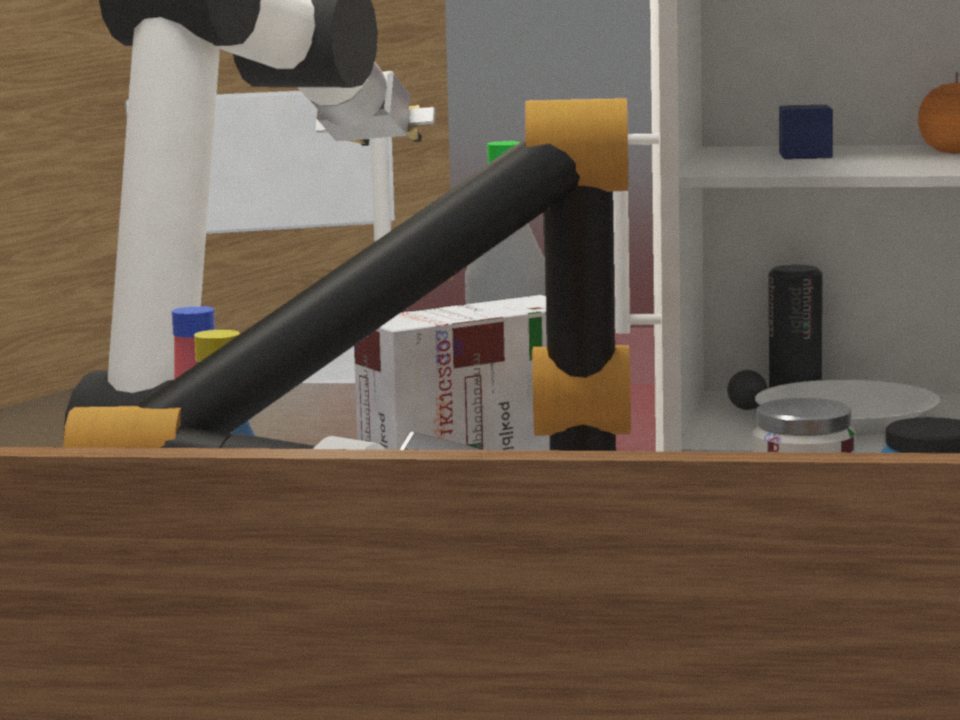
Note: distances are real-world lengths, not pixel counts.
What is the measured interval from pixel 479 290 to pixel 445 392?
13.79 inches

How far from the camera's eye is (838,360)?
2342 mm

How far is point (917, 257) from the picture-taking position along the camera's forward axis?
2.307m

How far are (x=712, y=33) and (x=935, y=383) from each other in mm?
420

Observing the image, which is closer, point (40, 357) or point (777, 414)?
point (777, 414)

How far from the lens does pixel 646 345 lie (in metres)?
5.968

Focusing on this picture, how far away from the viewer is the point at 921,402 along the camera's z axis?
2.213m

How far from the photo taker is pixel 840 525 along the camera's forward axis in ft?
3.646

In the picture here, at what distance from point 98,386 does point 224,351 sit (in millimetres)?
425

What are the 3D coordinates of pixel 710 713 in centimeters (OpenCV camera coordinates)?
(11.4, 17.5, 113.9)

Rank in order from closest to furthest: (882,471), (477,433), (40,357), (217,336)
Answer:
1. (882,471)
2. (217,336)
3. (477,433)
4. (40,357)

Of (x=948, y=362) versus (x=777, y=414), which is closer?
(x=777, y=414)

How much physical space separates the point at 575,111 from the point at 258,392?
0.291m

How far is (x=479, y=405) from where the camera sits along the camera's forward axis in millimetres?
1697

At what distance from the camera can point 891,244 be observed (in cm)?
230.9

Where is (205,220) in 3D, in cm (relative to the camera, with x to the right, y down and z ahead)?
(-22.1, -11.2, 185.0)

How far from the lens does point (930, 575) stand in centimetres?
111.0
